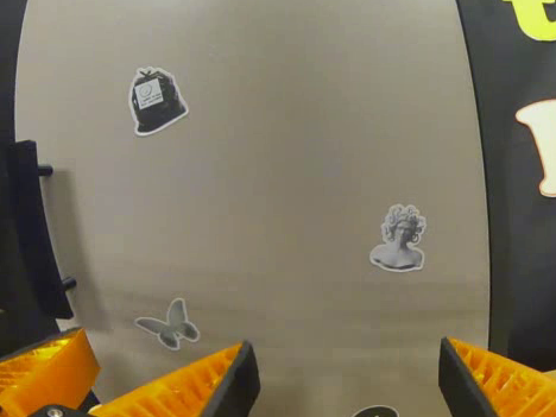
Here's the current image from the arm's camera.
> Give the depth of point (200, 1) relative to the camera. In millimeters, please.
Close to 240 millimeters.
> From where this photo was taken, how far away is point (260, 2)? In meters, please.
The depth is 0.237 meters.
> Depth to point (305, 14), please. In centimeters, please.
It's about 23.6 centimeters away.
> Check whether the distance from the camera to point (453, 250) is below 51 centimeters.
Yep
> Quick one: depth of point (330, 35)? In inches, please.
About 9.3 inches from the camera.
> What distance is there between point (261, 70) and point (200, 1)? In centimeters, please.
Best guess: 8.2 centimeters.
